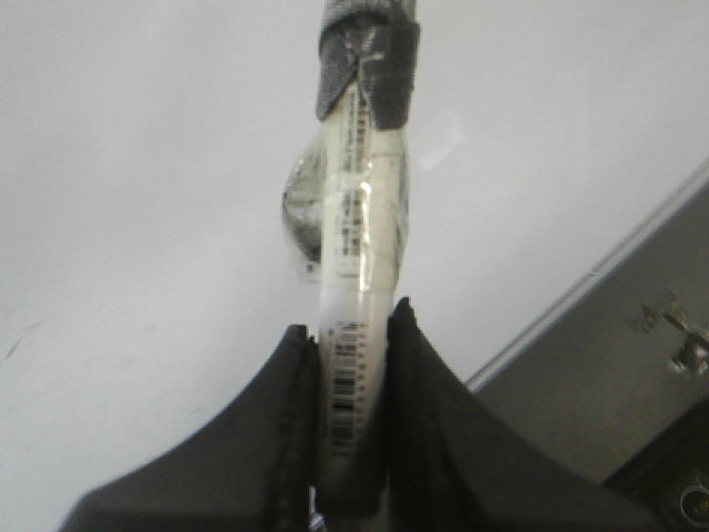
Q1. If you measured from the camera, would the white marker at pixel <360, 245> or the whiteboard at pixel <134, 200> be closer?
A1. white marker

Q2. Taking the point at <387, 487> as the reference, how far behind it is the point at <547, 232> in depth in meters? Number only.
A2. 0.268

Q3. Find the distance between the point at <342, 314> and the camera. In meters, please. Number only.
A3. 0.109

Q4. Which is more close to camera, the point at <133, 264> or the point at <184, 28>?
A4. point at <184, 28>

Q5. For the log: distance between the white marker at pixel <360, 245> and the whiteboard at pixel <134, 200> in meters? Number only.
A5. 0.193

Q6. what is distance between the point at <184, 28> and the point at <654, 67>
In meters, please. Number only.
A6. 0.283

